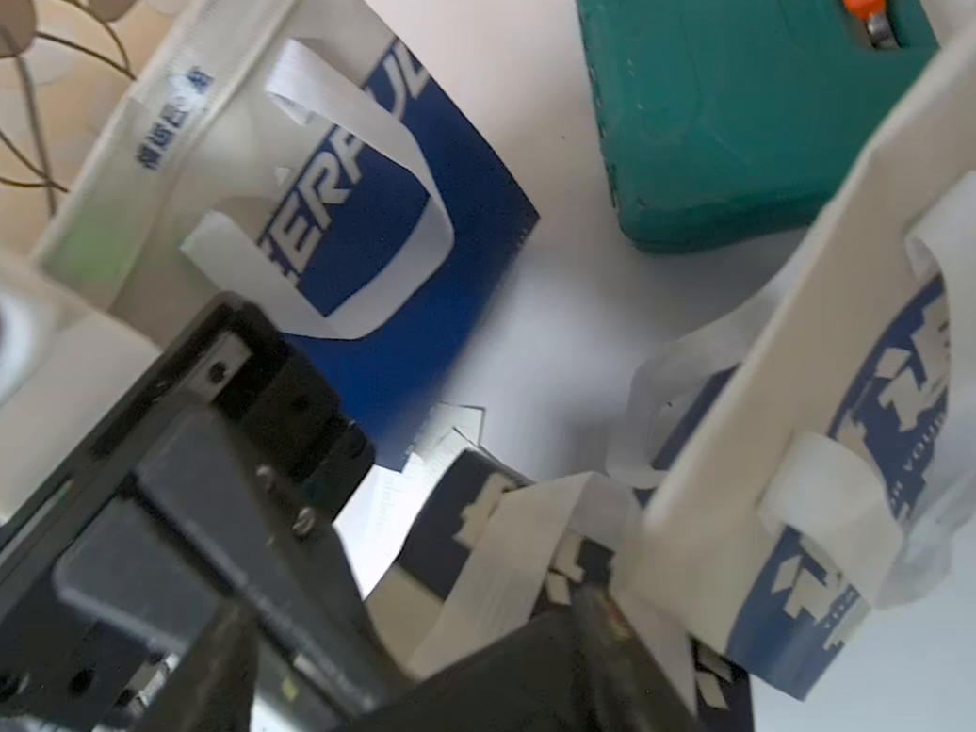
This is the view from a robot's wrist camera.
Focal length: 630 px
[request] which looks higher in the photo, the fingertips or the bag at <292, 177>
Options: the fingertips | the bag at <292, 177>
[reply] the bag at <292, 177>
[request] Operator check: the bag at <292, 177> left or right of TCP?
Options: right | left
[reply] left
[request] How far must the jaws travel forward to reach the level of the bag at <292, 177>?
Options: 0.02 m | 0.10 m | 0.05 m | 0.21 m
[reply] 0.21 m
